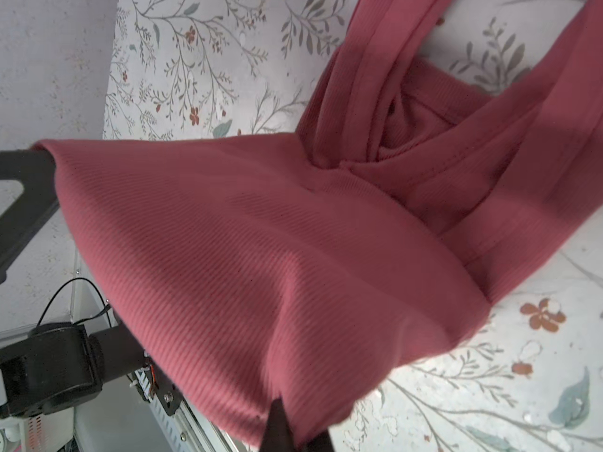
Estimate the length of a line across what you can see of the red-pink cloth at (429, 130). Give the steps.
Real span: about 16.6 cm
Edge pixels: (359, 1), (514, 286)
Span in the image = sqrt((514 - 359)^2 + (286 - 1)^2) = 324 px
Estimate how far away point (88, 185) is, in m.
0.112
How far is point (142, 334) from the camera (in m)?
0.095
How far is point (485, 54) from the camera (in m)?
0.163
